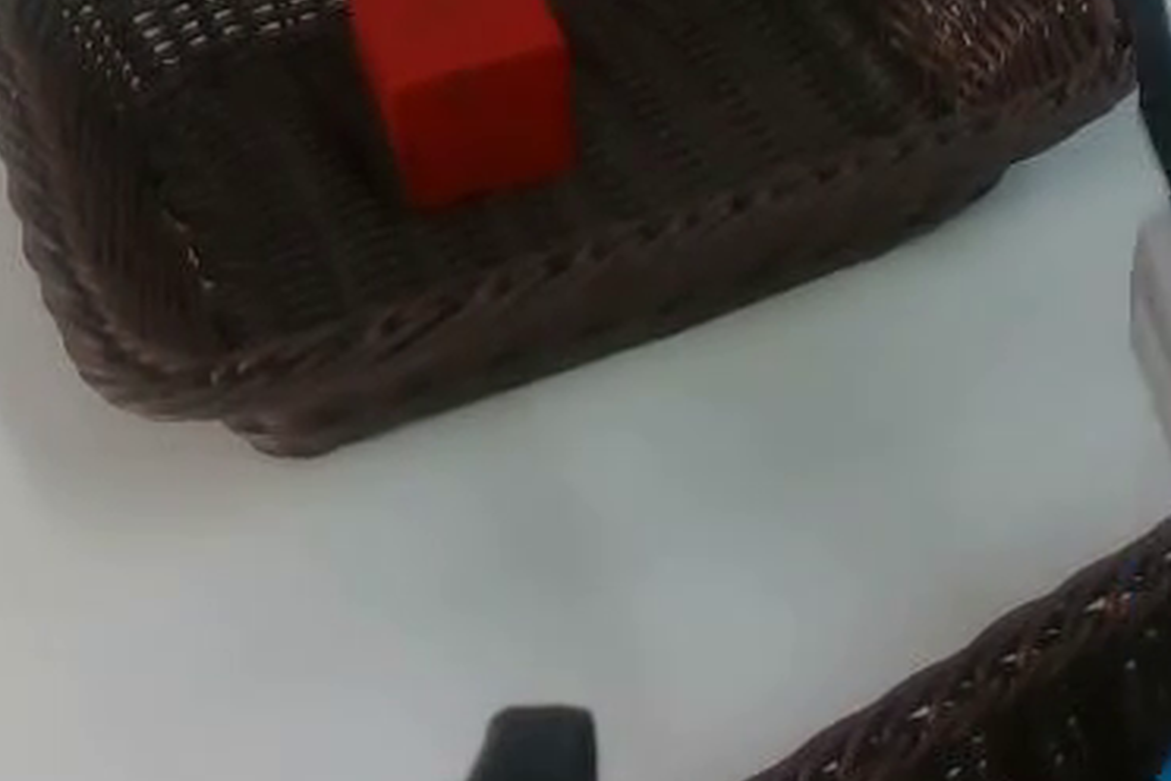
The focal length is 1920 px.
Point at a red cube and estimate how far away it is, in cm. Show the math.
Position in the image: (461, 70)
Opposite edges: (374, 97), (565, 42)
Apparent size = sqrt((565 - 374)^2 + (97 - 42)^2) = 199 px
Physical size ≈ 5.3 cm
Depth = focal length * physical size / apparent size = 1920 * 5.3 / 199 = 51.1 cm
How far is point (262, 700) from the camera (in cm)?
47.3
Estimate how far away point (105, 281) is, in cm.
46.4
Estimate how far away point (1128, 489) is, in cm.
50.2
